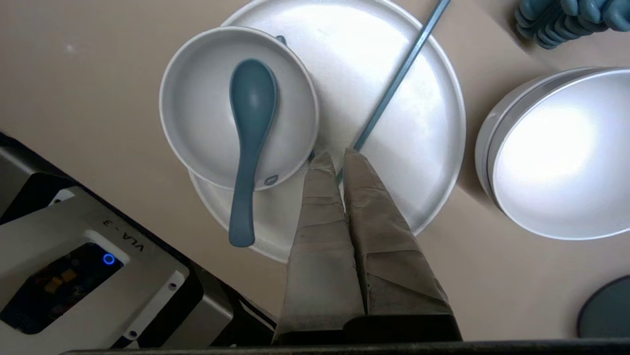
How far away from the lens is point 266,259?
1.097 feet

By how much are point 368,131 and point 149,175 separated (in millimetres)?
221

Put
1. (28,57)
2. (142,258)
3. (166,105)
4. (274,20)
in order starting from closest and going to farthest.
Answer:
(166,105) → (274,20) → (28,57) → (142,258)

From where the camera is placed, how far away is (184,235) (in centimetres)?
33.6

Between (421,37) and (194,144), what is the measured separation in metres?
0.194

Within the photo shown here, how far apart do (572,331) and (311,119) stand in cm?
35.0

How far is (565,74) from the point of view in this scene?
0.200 m

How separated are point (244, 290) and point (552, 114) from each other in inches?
12.83

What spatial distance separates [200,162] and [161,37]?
0.412 ft

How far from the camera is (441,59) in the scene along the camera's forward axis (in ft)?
0.819

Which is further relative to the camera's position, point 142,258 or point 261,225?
point 142,258

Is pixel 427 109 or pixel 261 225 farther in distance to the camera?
pixel 261 225

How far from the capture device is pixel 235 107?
257 mm

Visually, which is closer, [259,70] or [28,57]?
[259,70]

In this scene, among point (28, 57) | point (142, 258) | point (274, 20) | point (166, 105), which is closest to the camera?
point (166, 105)

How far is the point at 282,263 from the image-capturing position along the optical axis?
1.089 ft

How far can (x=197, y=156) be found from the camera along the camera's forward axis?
0.804 ft

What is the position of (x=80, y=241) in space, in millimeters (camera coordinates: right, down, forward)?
(-279, 75, 371)

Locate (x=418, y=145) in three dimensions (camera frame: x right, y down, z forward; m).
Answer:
(0.089, -0.029, 0.279)

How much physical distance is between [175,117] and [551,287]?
0.381 m

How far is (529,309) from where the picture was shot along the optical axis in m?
0.323

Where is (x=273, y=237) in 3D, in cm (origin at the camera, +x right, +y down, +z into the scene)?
(-4.4, 5.9, 31.8)

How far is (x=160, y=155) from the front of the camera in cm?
31.0
